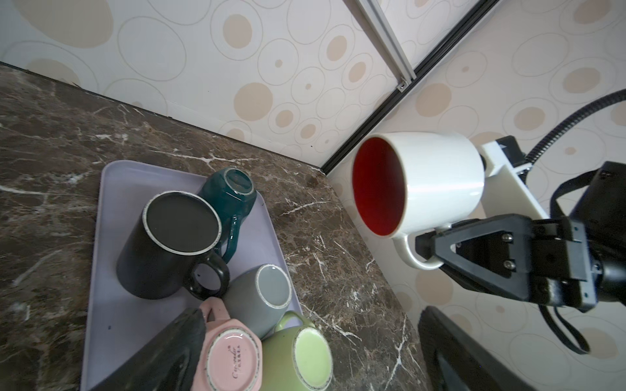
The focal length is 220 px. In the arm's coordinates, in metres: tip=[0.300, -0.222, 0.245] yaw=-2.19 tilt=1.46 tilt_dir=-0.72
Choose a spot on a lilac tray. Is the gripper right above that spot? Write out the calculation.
Lilac tray: pixel (127, 319)
Spot straight below the gripper: below the image
Error right in the image ≈ -0.053 m
Error up in the image ≈ 0.074 m
Image right, in the arm's axes = (cos(yaw), sin(yaw)) = (cos(-2.19), sin(-2.19)) = (-0.580, -0.814)
Image up, in the arm's axes = (-sin(yaw), cos(yaw)) = (0.814, -0.580)
Move = error right * image right + error up * image up = -0.053 * (-0.580, -0.814) + 0.074 * (0.814, -0.580) = (0.091, 0.000) m
Goal = tip + move = (0.300, -0.222) + (0.091, 0.000) = (0.391, -0.222) m
Distance to move = sqrt(0.091^2 + 0.000^2) = 0.091 m
Lined up (within 0.02 m)? 0.091 >= 0.02, so no
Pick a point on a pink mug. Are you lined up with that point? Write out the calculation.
Pink mug: pixel (229, 369)
Spot straight below the gripper: below the image
Error right in the image ≈ 0.026 m
Error up in the image ≈ 0.021 m
Image right, in the arm's axes = (cos(yaw), sin(yaw)) = (cos(-2.19), sin(-2.19)) = (-0.580, -0.814)
Image up, in the arm's axes = (-sin(yaw), cos(yaw)) = (0.814, -0.580)
Move = error right * image right + error up * image up = 0.026 * (-0.580, -0.814) + 0.021 * (0.814, -0.580) = (0.002, -0.033) m
Goal = tip + move = (0.300, -0.222) + (0.002, -0.033) = (0.302, -0.255) m
Distance to move = sqrt(0.002^2 + (-0.033)^2) = 0.033 m
Lined up (within 0.02 m)? 0.033 >= 0.02, so no
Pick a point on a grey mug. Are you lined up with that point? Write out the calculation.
Grey mug: pixel (257, 296)
Spot straight below the gripper: below the image
Error right in the image ≈ 0.042 m
Error up in the image ≈ 0.090 m
Image right, in the arm's axes = (cos(yaw), sin(yaw)) = (cos(-2.19), sin(-2.19)) = (-0.580, -0.814)
Image up, in the arm's axes = (-sin(yaw), cos(yaw)) = (0.814, -0.580)
Move = error right * image right + error up * image up = 0.042 * (-0.580, -0.814) + 0.090 * (0.814, -0.580) = (0.049, -0.086) m
Goal = tip + move = (0.300, -0.222) + (0.049, -0.086) = (0.349, -0.308) m
Distance to move = sqrt(0.049^2 + (-0.086)^2) = 0.099 m
Lined up (within 0.02 m)? 0.099 >= 0.02, so no
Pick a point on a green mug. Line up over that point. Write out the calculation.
Green mug: pixel (296, 349)
Spot straight below the gripper: below the image
Error right in the image ≈ 0.097 m
Error up in the image ≈ 0.054 m
Image right, in the arm's axes = (cos(yaw), sin(yaw)) = (cos(-2.19), sin(-2.19)) = (-0.580, -0.814)
Image up, in the arm's axes = (-sin(yaw), cos(yaw)) = (0.814, -0.580)
Move = error right * image right + error up * image up = 0.097 * (-0.580, -0.814) + 0.054 * (0.814, -0.580) = (-0.012, -0.110) m
Goal = tip + move = (0.300, -0.222) + (-0.012, -0.110) = (0.288, -0.332) m
Distance to move = sqrt((-0.012)^2 + (-0.110)^2) = 0.111 m
Lined up already (within 0.02 m)? 0.111 >= 0.02, so no
